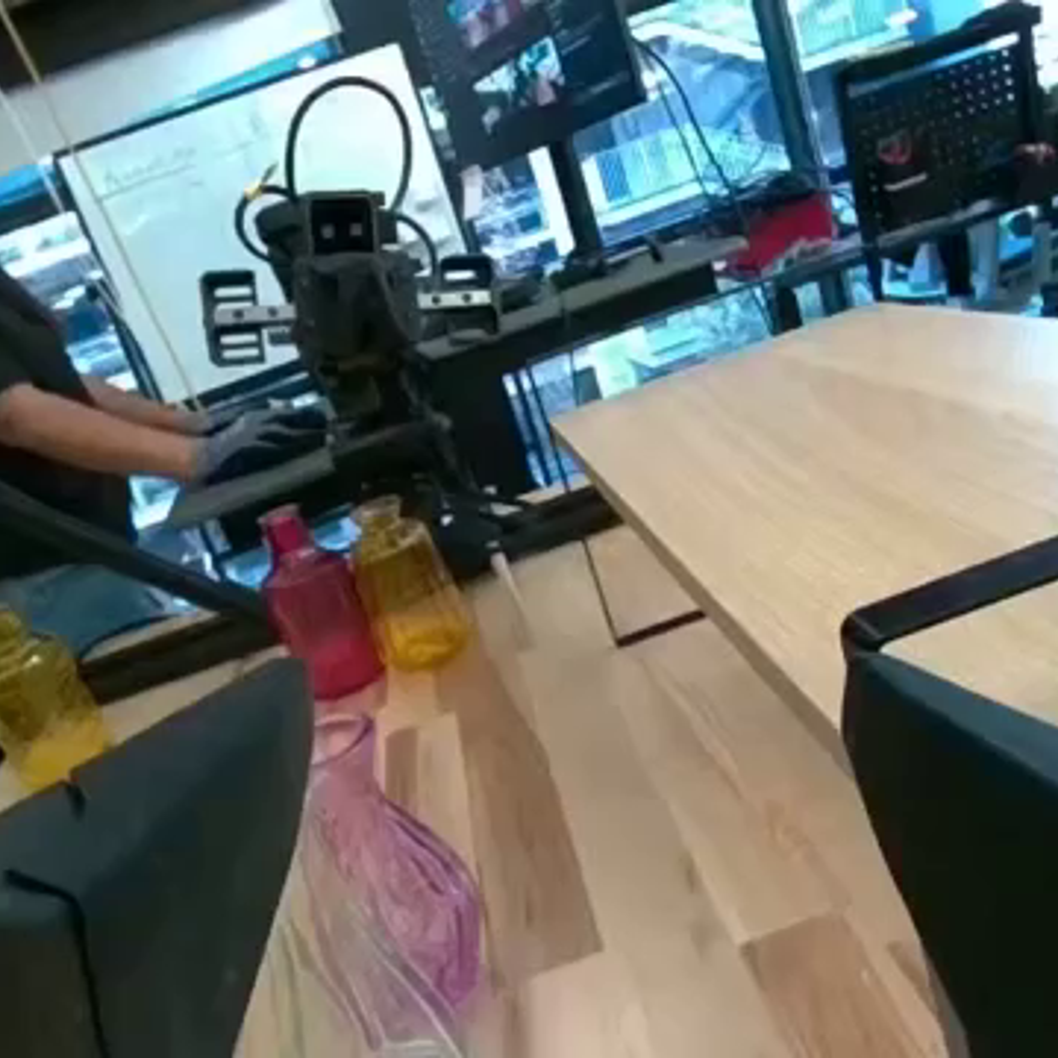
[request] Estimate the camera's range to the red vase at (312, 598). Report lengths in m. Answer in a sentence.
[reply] The red vase at (312, 598) is at a depth of 0.638 m.
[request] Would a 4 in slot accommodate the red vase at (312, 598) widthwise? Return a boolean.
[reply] True
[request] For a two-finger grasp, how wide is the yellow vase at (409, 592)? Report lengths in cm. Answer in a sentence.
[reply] Measured across, the yellow vase at (409, 592) comes to 6.0 cm.
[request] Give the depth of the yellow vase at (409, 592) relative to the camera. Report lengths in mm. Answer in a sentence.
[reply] The yellow vase at (409, 592) is at a depth of 641 mm.
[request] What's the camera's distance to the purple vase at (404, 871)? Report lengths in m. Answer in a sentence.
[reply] Along the camera's viewing axis, the purple vase at (404, 871) is 0.431 m out.
